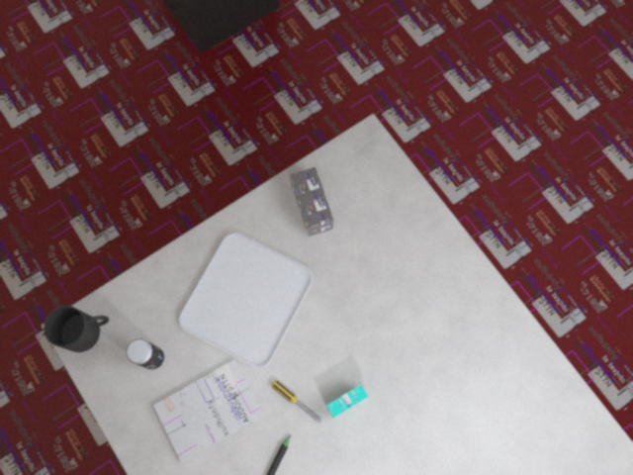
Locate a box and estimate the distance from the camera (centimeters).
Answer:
(347, 401), 138.9 centimeters

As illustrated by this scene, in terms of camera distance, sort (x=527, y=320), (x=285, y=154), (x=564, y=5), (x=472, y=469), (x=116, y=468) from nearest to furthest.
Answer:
(x=472, y=469) → (x=527, y=320) → (x=116, y=468) → (x=285, y=154) → (x=564, y=5)

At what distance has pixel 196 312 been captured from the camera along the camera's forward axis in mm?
1513

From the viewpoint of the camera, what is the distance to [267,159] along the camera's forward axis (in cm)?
242.3

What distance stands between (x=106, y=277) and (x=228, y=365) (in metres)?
0.99

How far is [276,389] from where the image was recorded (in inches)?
57.20

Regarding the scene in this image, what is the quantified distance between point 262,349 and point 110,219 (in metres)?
1.11

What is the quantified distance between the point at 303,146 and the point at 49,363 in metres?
1.15

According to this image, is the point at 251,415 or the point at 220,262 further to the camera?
the point at 220,262

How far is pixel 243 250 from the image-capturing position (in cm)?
155.4

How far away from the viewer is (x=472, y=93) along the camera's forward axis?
8.214 feet

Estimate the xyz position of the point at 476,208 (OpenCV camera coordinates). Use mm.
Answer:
(573, -105, 2375)

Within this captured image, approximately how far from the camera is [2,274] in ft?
7.53

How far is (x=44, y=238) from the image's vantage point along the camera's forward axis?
2333 millimetres

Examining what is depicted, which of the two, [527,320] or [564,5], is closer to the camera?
[527,320]

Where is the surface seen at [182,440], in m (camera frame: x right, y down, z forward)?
(-0.289, 0.438, 1.426)

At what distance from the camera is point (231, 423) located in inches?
56.59

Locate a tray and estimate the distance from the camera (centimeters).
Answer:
[246, 300], 152.1 centimeters

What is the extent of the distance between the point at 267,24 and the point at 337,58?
1.024 ft
